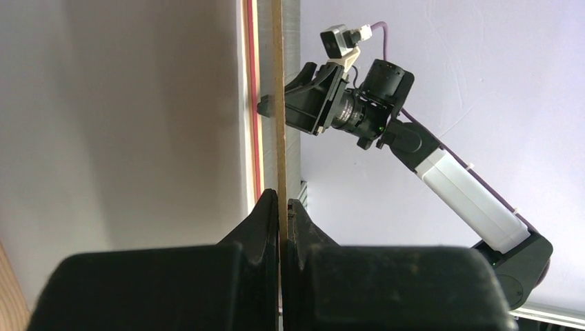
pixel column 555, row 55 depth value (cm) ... 58
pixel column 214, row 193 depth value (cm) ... 35
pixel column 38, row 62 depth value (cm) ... 16
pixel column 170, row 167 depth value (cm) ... 27
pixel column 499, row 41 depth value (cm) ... 60
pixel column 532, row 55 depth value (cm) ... 59
